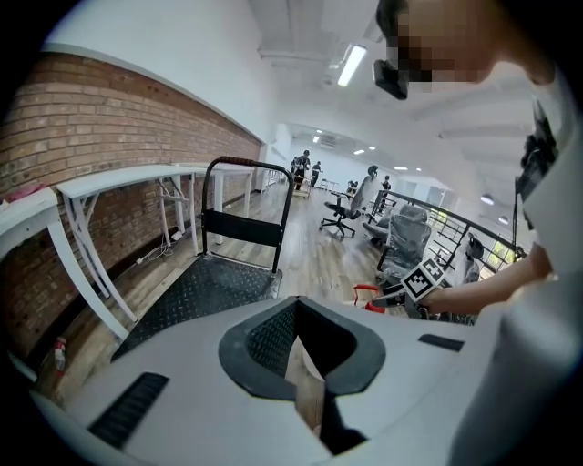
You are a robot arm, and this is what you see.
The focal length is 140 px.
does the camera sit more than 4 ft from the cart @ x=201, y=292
No
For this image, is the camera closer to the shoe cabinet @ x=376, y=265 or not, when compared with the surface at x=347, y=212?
Not in frame
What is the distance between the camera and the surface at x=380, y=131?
9.3 ft
